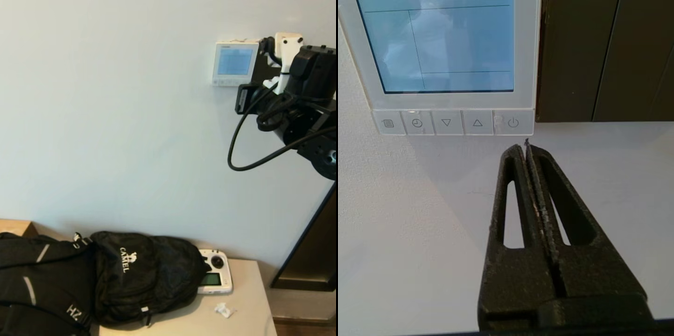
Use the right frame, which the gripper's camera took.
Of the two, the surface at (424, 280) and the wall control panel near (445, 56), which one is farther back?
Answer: The surface at (424, 280), I'd say.
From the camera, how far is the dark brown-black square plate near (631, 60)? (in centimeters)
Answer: The depth is 14.0 centimeters.
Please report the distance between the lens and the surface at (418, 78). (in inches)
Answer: Roughly 5.6 inches.
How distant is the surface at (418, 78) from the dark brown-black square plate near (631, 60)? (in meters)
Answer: Roughly 0.099 meters in a straight line.
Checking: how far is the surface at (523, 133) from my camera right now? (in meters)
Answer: Its depth is about 0.158 meters.
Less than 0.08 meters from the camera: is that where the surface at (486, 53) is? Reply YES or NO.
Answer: NO
